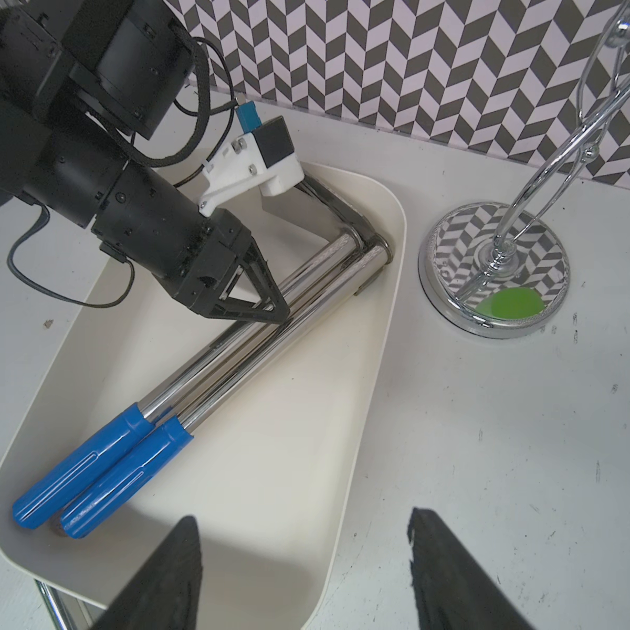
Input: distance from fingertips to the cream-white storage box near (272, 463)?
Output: 239mm.
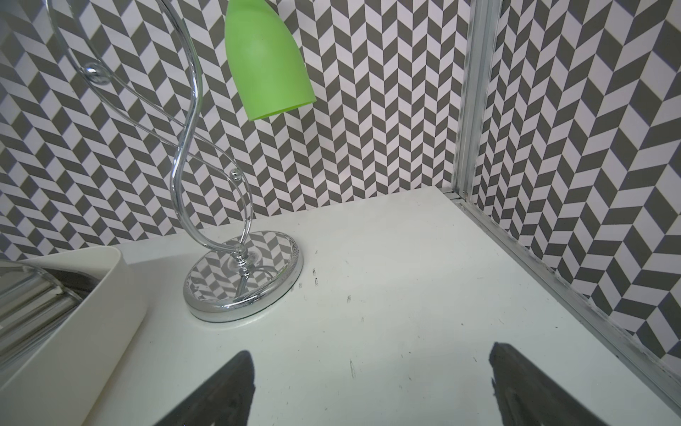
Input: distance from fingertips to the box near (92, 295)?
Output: 252mm.
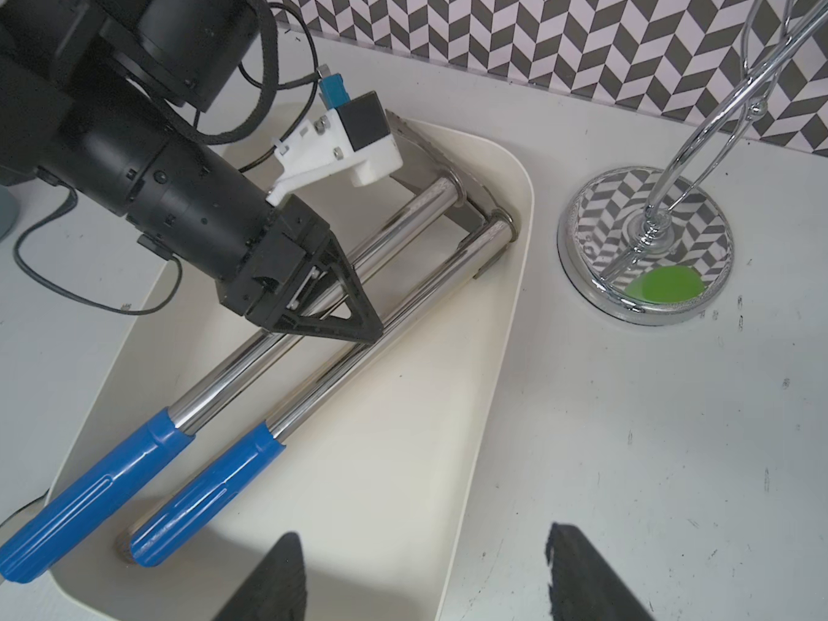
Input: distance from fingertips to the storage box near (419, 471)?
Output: 238mm.
